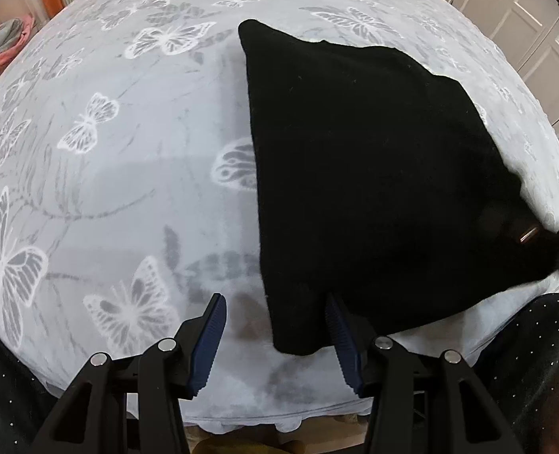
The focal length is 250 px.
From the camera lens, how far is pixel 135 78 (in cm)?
18.3

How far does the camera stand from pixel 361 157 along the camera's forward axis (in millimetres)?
143

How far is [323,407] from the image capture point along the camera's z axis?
0.411 ft

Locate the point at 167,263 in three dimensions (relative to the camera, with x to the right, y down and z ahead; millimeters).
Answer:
(-68, 22, 137)

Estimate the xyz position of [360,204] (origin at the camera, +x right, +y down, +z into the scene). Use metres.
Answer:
(0.047, -0.013, 0.135)

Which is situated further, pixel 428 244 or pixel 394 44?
pixel 394 44

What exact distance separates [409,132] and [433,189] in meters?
0.046

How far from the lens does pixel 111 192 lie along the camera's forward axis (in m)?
0.146

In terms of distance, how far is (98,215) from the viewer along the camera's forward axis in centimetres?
14.1

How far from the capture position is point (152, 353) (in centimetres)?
6.6

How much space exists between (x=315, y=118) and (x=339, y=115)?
1.7 centimetres

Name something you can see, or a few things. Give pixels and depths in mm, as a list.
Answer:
- black garment (374, 182): 139 mm

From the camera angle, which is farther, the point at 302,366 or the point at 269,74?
the point at 269,74

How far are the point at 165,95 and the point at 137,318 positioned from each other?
182 mm

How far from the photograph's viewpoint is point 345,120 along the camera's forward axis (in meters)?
0.150

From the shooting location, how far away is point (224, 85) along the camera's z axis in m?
0.183

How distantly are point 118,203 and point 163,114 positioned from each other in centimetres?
8.1

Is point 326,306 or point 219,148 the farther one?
point 219,148
